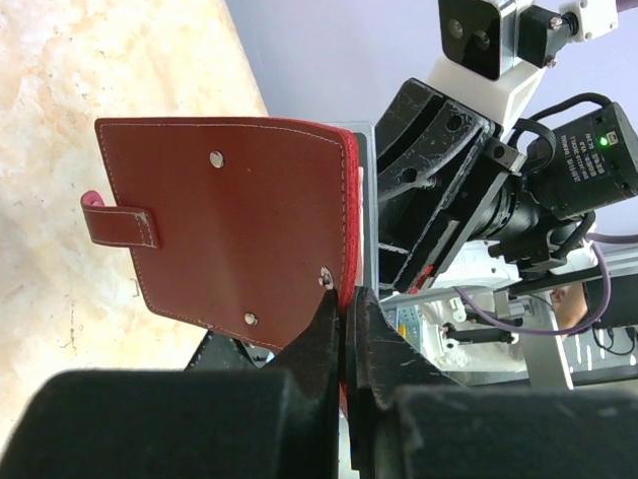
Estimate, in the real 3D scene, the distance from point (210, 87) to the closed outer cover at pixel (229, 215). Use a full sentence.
Measured in 3D, the distance from point (210, 87) to the closed outer cover at pixel (229, 215) is 414 mm.
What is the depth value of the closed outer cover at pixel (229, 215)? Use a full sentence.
The camera is separated from the closed outer cover at pixel (229, 215) by 160 mm.
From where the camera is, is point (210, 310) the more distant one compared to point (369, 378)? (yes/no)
Yes
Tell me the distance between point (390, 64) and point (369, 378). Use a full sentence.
The 3D distance between point (390, 64) and point (369, 378) comes to 669 mm.
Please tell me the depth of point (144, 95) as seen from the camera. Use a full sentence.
Point (144, 95) appears at a camera distance of 406 mm.
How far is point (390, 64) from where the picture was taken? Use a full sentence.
The distance from the camera to point (390, 64) is 671 mm.
